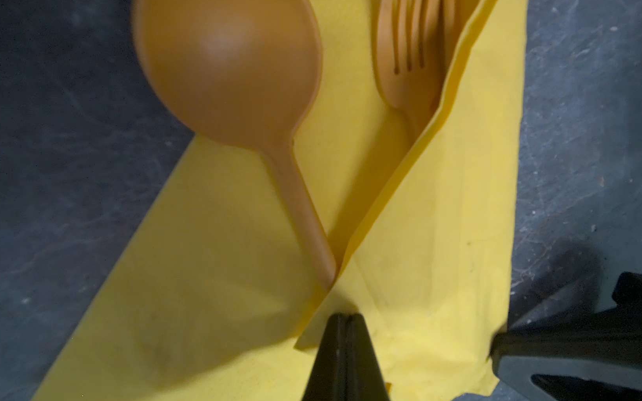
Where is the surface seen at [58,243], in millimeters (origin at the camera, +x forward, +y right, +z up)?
(81, -71, -11)

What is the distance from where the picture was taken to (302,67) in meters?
0.070

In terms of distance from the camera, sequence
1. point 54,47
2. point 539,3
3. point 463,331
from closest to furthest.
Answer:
point 54,47 → point 539,3 → point 463,331

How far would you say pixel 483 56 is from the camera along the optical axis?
0.261 feet

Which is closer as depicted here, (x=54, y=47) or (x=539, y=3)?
(x=54, y=47)

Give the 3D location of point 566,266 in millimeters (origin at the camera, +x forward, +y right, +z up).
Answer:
(134, 135, -34)

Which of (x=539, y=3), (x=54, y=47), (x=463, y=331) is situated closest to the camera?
(x=54, y=47)

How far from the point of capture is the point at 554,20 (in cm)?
9.1

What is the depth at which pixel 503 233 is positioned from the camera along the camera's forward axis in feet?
0.350

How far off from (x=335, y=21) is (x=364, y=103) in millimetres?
24

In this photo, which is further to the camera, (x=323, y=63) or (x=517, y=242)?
(x=517, y=242)

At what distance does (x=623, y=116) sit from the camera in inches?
4.45

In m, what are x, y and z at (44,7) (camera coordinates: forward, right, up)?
(0.064, -0.064, 0.042)

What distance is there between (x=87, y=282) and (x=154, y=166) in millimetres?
38

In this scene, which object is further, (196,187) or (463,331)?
(463,331)

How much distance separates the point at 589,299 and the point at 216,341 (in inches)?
8.03

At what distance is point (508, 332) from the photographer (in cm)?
13.0

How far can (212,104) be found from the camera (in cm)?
7.0

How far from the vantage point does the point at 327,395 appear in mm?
64

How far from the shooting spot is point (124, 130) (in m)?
0.075

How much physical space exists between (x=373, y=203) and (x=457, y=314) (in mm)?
61

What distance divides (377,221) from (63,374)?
4.15 inches

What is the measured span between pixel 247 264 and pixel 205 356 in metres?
0.033
